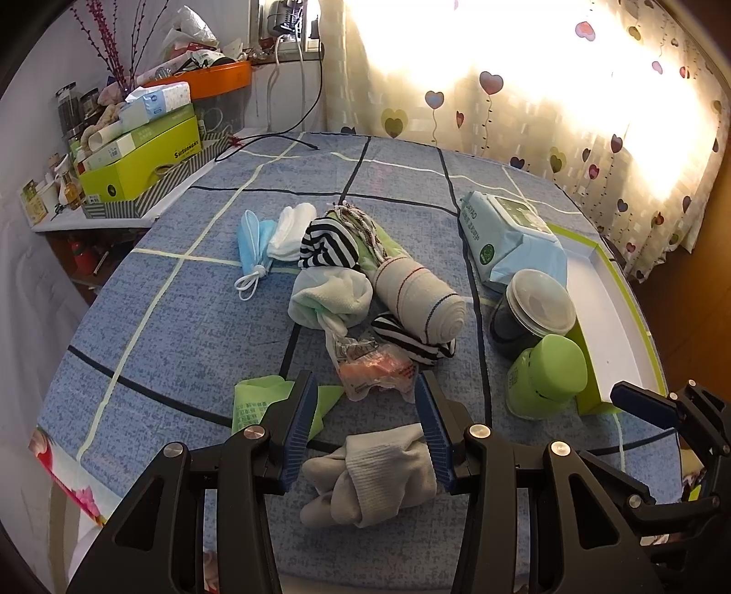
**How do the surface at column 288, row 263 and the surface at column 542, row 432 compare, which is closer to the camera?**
The surface at column 542, row 432.

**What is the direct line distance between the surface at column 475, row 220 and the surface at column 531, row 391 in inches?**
8.6 inches.

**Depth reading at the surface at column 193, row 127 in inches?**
17.9 inches.

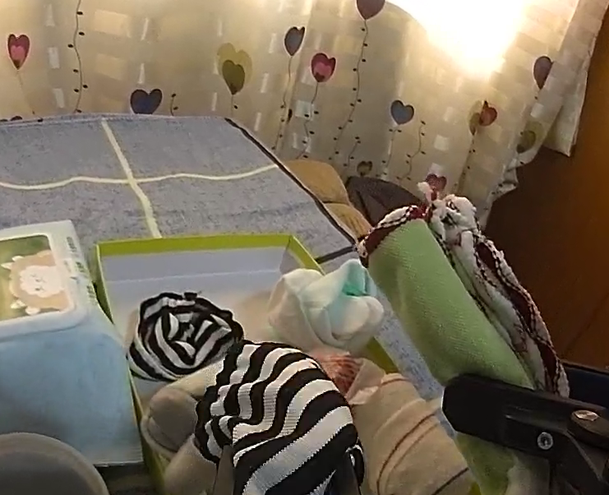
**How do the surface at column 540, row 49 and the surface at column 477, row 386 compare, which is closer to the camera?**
The surface at column 477, row 386.

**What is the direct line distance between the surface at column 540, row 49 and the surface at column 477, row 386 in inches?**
34.1 inches.

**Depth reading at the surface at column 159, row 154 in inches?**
20.9 inches.

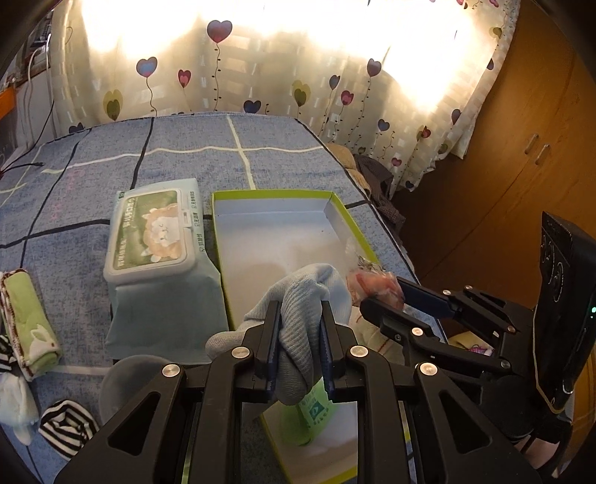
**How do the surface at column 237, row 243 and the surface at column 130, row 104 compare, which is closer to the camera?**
The surface at column 237, row 243.

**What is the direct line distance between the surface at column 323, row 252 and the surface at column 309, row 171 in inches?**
6.1 inches.

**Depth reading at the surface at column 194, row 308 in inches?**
5.0 inches.

